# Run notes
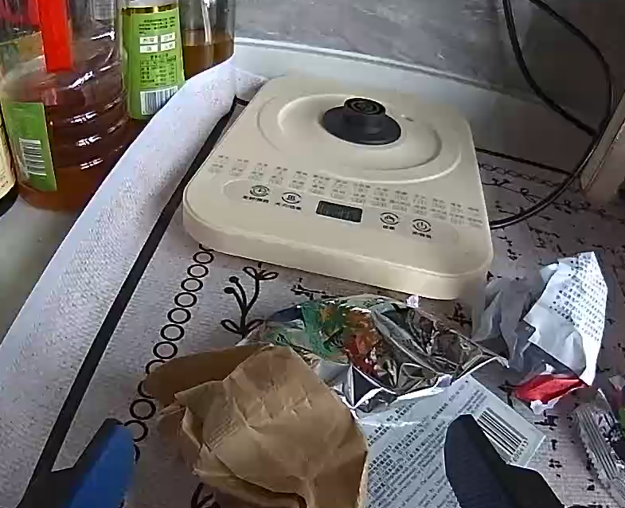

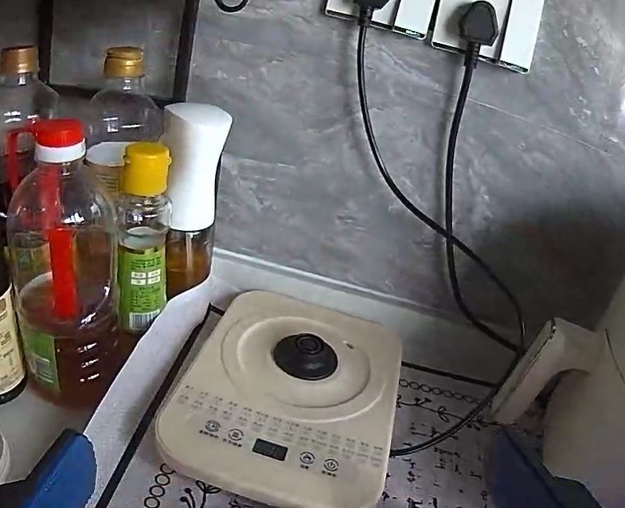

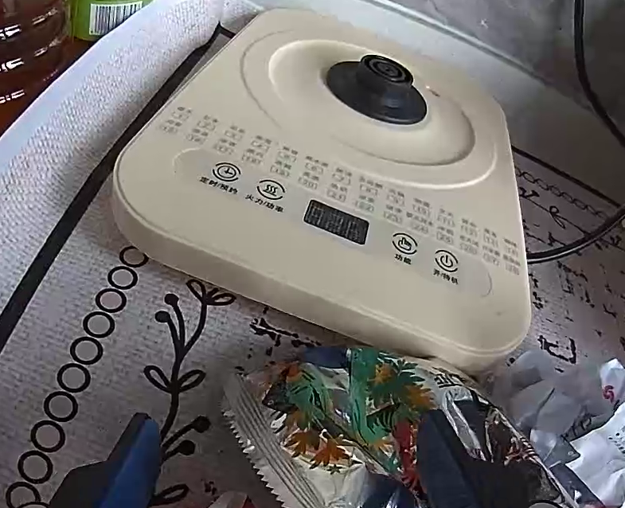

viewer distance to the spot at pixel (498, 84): 0.315m
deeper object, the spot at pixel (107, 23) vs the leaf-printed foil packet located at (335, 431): the spot at pixel (107, 23)
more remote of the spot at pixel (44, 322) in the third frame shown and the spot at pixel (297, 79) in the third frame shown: the spot at pixel (297, 79) in the third frame shown
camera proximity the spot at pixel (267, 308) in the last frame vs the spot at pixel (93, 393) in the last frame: the spot at pixel (93, 393) in the last frame
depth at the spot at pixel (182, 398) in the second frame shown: 0.347m
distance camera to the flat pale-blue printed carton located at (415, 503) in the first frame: 0.149m
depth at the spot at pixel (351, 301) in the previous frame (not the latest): 0.489m
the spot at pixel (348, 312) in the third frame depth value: 0.160m
